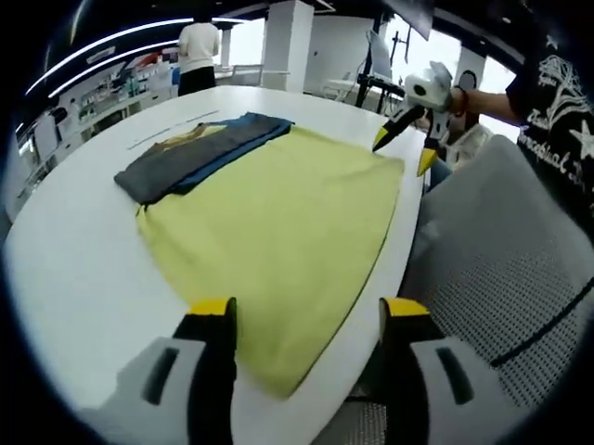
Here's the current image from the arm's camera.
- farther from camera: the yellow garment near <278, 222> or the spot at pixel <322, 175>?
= spot at pixel <322, 175>
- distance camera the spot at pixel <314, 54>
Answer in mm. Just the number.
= 3806
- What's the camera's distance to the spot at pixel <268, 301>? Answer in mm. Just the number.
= 135
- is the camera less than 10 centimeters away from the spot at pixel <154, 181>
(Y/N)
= N.
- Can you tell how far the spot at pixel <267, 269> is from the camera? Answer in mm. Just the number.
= 156
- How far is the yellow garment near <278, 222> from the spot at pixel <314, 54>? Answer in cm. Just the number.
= 561.4
